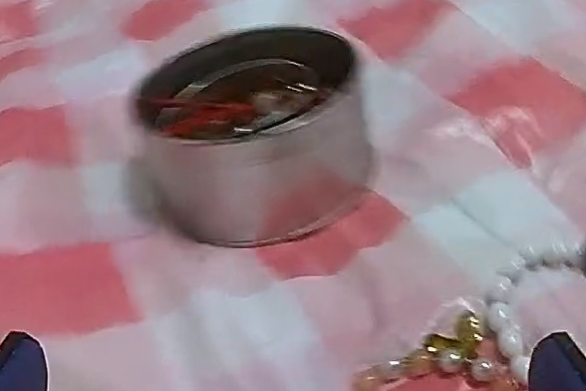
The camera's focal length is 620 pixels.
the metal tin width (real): 0.09m.
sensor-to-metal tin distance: 0.23m.
